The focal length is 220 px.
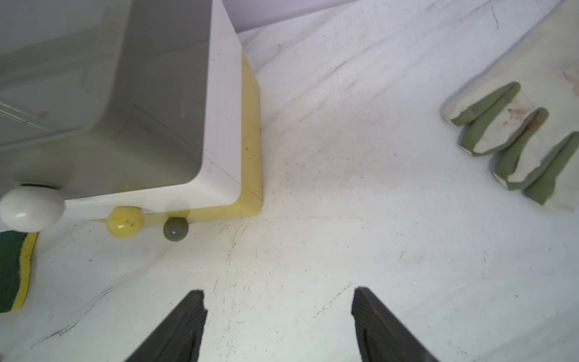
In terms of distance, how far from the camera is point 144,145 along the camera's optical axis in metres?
0.10

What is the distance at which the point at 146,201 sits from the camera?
0.589 ft

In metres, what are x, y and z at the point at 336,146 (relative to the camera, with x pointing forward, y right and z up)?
(0.295, 0.062, 0.043)

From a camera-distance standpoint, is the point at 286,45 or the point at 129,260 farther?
the point at 286,45

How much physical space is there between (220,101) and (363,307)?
177mm

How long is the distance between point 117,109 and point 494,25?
0.43m

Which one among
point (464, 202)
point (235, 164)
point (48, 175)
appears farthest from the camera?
point (464, 202)

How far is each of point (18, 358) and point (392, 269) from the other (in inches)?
20.18

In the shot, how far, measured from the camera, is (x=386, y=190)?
26.9 cm

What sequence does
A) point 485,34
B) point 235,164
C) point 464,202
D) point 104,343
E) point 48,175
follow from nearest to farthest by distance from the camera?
point 48,175 < point 235,164 < point 464,202 < point 104,343 < point 485,34

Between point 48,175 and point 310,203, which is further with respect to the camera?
point 310,203

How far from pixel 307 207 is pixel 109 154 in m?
0.21

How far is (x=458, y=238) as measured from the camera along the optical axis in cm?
24.4

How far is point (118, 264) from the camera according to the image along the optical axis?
30.4 cm

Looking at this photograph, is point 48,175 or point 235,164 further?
point 235,164

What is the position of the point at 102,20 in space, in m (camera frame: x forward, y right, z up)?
(0.115, -0.105, 0.084)

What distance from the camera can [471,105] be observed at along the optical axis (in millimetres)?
267

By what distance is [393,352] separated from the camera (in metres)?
0.07

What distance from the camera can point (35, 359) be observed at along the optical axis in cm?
28.7

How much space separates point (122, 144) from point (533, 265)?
0.35 meters

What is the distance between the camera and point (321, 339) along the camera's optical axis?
0.786 feet

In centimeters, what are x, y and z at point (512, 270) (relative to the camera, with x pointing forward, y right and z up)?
(22.9, 21.5, -8.1)

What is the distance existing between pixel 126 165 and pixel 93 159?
14mm
